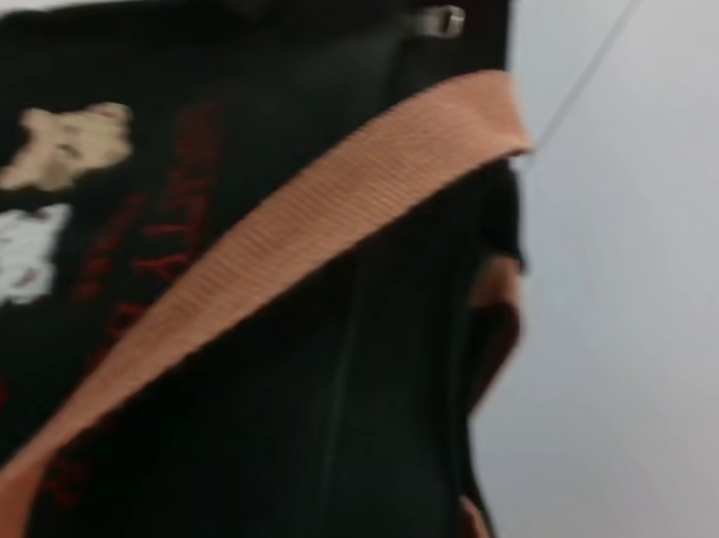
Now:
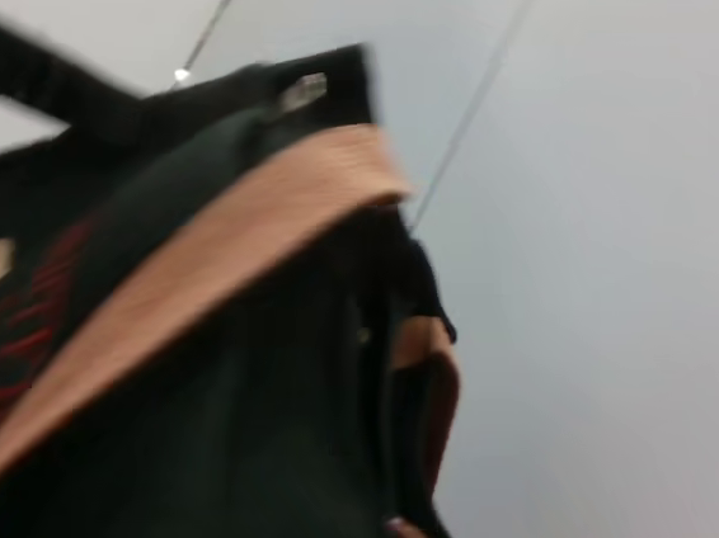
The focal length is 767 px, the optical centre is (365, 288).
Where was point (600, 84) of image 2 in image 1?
[711, 73]
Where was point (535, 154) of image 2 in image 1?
[634, 137]
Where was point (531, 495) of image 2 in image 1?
[592, 483]
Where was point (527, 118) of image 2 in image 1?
[630, 100]
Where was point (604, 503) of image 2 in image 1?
[667, 500]
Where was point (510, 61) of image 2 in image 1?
[617, 38]
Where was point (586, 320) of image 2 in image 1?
[670, 314]
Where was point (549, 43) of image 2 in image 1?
[661, 24]
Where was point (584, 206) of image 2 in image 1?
[682, 197]
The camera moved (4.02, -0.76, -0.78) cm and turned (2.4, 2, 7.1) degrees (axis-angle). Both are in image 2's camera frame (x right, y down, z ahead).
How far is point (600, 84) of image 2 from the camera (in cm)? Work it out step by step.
Same point in image 1: (711, 73)
Lens distortion: small
Without the rotation = (711, 73) rotated by (-2.4, -2, -7.1) degrees = (649, 72)
Disparity in x = 649 − 600 = 49 px
Pixels from centre = 649 − 365 = 284 px
Depth = (focal length × move right − pixels from centre × move ahead) ÷ disparity = (767 × 4.02 − 284 × (-0.78)) ÷ 49 = (3083.34 − (-221.52)) ÷ 49 = 3304.86 ÷ 49 = 67.4 cm
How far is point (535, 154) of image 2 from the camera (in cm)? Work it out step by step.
Same point in image 1: (634, 137)
Lens distortion: small
Without the rotation = (634, 137) rotated by (-2.4, -2, -7.1) degrees = (584, 142)
Disparity in x = 584 − 535 = 49 px
Pixels from centre = 584 − 365 = 219 px
Depth = (focal length × move right − pixels from centre × move ahead) ÷ disparity = (767 × 4.02 − 219 × (-0.78)) ÷ 49 = (3083.34 − (-170.82)) ÷ 49 = 3254.16 ÷ 49 = 66.4 cm
